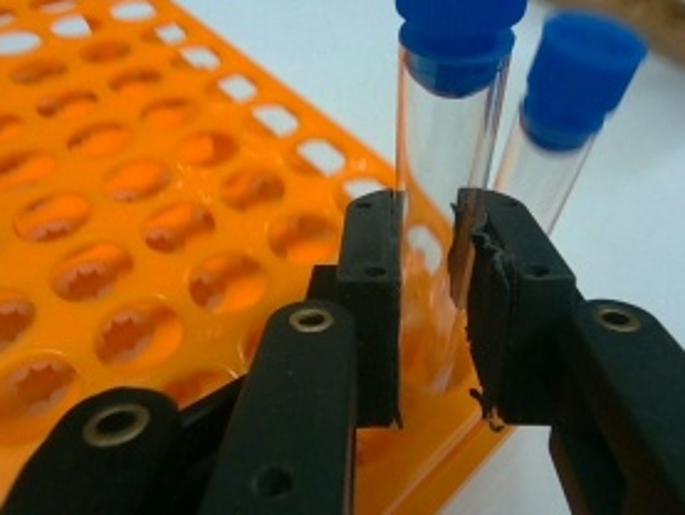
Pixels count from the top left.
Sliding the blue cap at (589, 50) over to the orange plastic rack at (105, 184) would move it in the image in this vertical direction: down.
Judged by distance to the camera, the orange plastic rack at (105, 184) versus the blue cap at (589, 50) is farther.
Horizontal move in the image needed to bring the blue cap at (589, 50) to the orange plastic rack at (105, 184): left.
